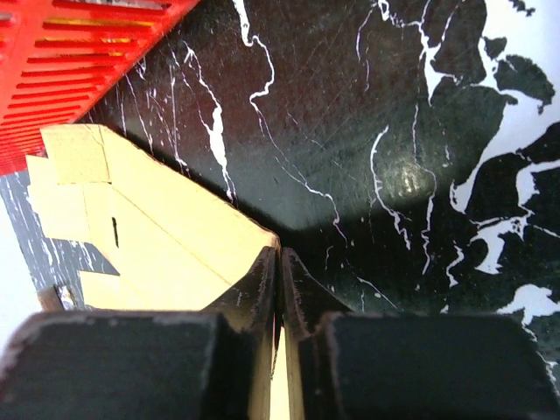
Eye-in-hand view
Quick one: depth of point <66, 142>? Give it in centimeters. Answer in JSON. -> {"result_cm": 23.7}
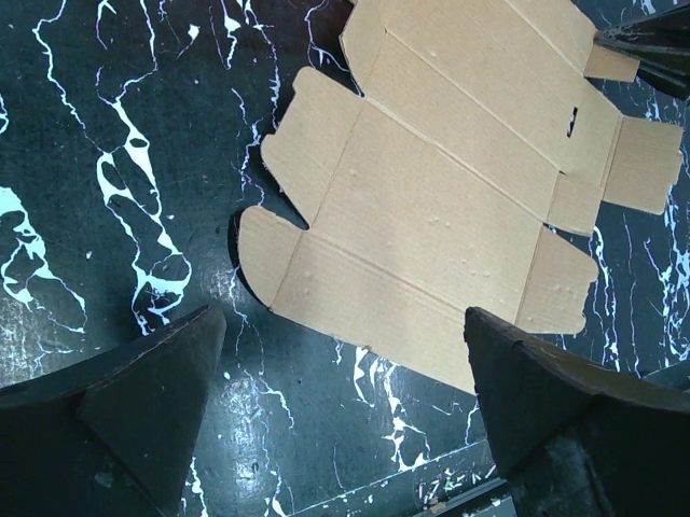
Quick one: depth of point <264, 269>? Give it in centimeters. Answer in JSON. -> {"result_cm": 22.0}
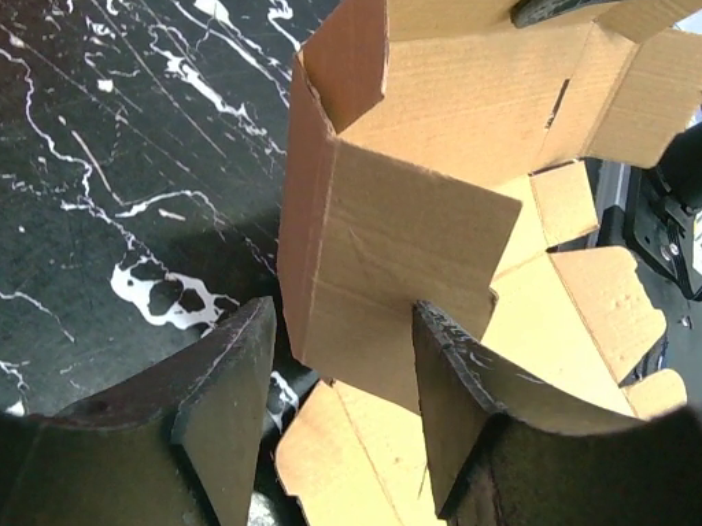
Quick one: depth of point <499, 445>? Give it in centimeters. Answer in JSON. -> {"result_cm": 6.8}
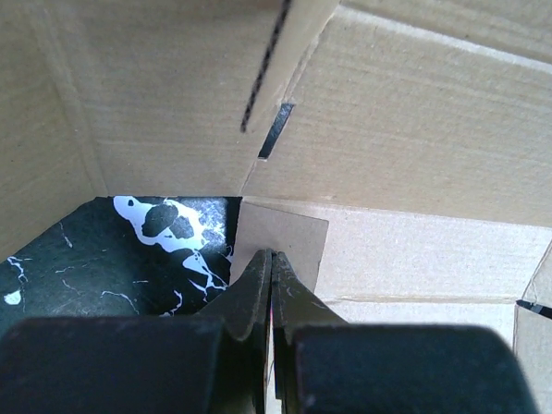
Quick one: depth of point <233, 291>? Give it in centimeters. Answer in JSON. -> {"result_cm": 9.8}
